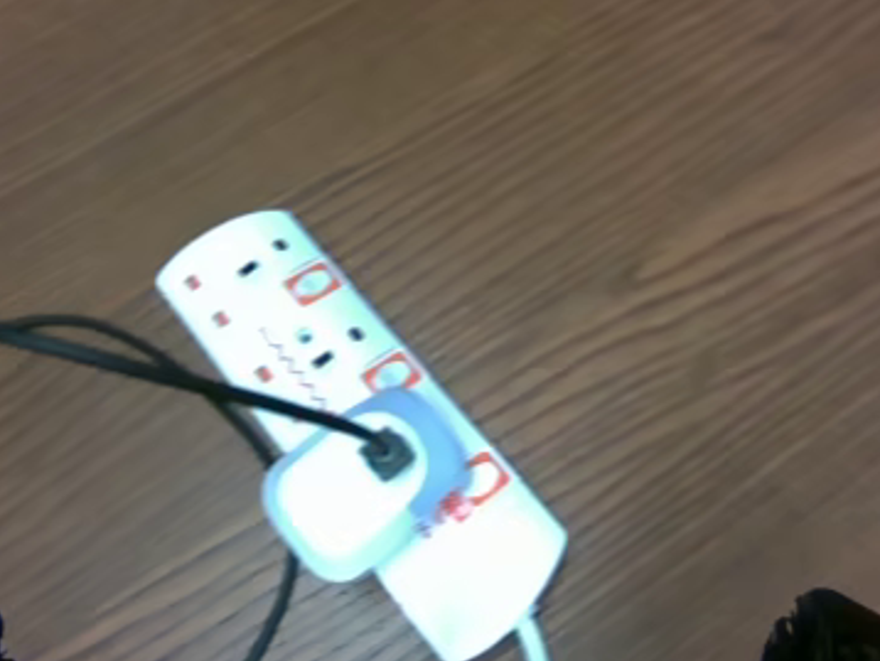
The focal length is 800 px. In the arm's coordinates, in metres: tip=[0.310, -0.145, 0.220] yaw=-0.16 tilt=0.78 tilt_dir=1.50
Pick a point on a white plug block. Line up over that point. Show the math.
White plug block: at (288, 328)
Going straight down, the gripper lands at: (450, 626)
Offset right in the picture ≈ -0.066 m
Offset up in the picture ≈ 0.116 m
Picture right, in the arm's axes = (cos(yaw), sin(yaw)) = (cos(-0.16), sin(-0.16)) = (0.987, -0.159)
Picture up, in the arm's axes = (-sin(yaw), cos(yaw)) = (0.159, 0.987)
Move = offset right × picture right + offset up × picture up = -0.066 × (0.987, -0.159) + 0.116 × (0.159, 0.987) = (-0.047, 0.125) m
Goal = tip + move = (0.310, -0.145) + (-0.047, 0.125) = (0.263, -0.020) m
Length of the move = √((-0.047)² + 0.125²) = 0.134 m
Lined up already (within 0.02 m)? 0.134 ≥ 0.02, so no
